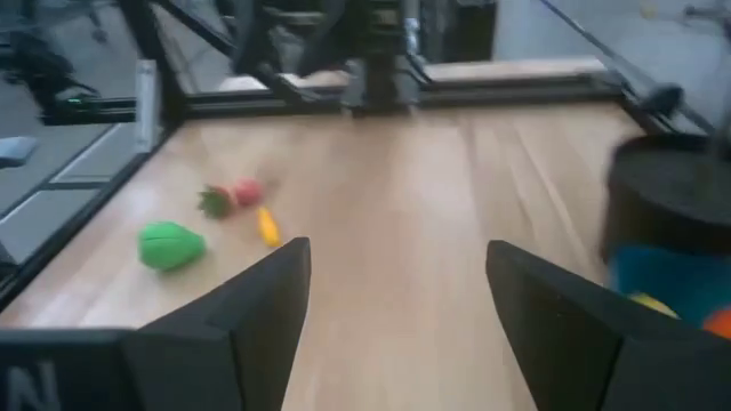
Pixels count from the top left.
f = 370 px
the spot at pixel (x=704, y=164) compared to the spot at pixel (x=579, y=107), nearer: spot at pixel (x=704, y=164)
viewer distance to the spot at pixel (x=377, y=106) (metres): 0.607
lens-to-spot at pixel (x=51, y=373) distance (metres): 0.035
